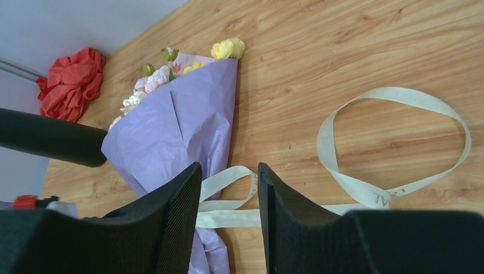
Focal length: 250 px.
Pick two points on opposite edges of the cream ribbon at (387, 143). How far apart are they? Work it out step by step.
Real size ≈ 13.8 cm
Edges: (333, 176), (450, 106)
Apparent size = sqrt((450 - 333)^2 + (176 - 106)^2) = 136 px
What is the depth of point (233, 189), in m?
0.37
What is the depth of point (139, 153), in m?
0.36
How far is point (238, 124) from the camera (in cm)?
40.1
